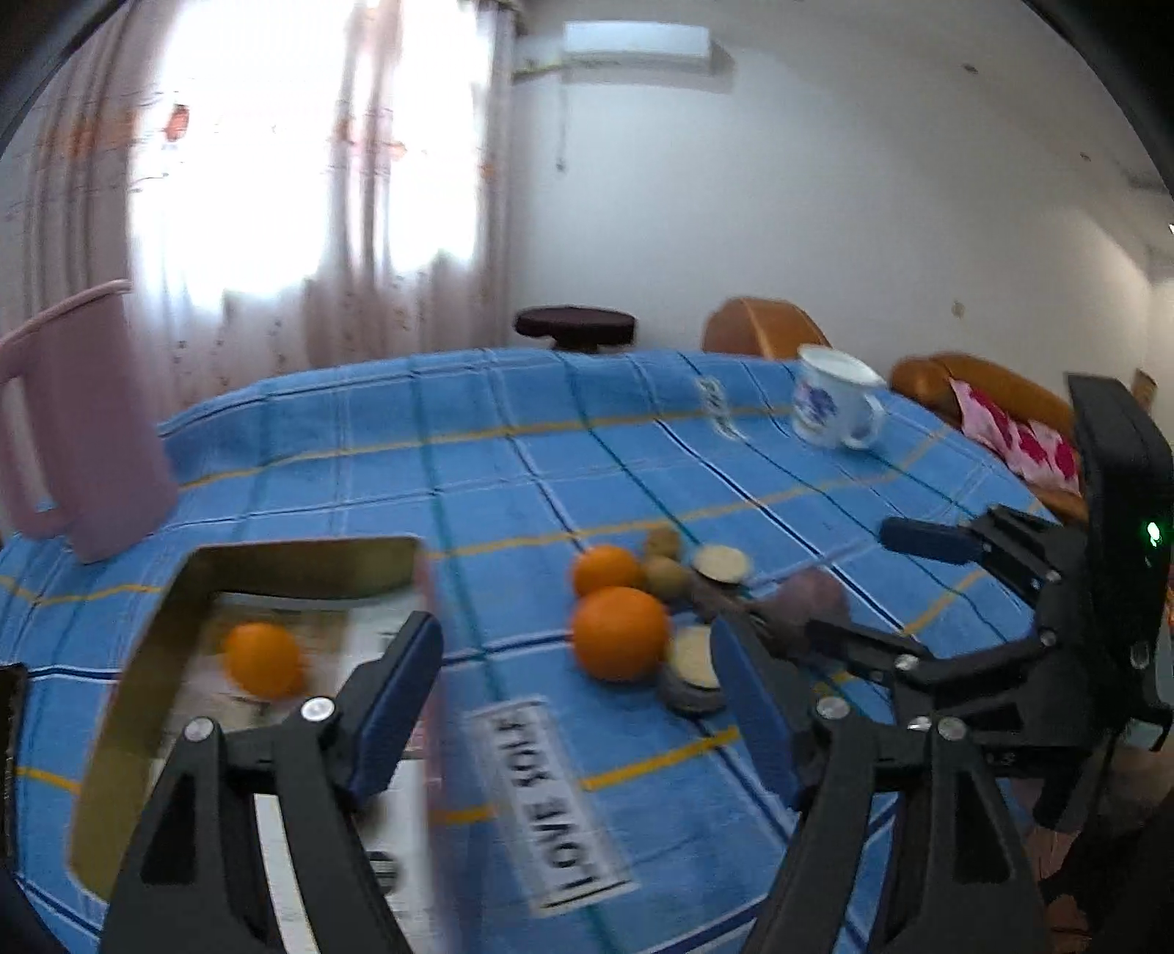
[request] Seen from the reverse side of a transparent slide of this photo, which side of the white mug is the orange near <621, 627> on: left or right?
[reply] right
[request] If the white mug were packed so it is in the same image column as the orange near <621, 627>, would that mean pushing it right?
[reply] no
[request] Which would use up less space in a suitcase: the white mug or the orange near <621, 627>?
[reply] the orange
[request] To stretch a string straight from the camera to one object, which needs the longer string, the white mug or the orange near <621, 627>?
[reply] the white mug
